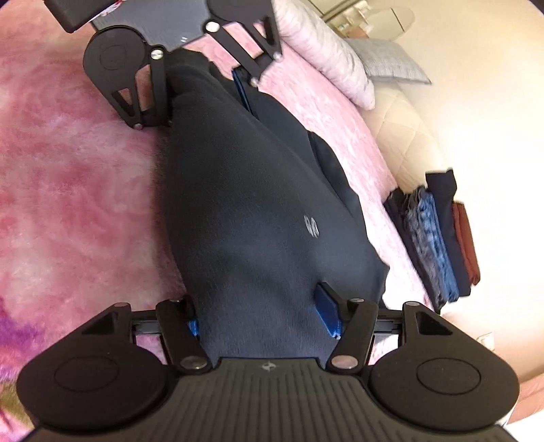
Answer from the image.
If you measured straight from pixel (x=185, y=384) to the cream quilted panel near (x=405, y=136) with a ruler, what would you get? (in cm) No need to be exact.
Roughly 114 centimetres in a straight line.
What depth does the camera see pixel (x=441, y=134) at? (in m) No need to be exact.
Roughly 0.96 metres.
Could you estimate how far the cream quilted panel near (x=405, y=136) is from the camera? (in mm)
It's 909 millimetres away.
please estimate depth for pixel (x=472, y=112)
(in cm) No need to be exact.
Roughly 84 centimetres from the viewpoint.
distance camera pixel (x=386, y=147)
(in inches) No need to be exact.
Pixel (x=386, y=147) sits about 38 inches away.
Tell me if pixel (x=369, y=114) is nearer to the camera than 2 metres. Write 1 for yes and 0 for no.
1
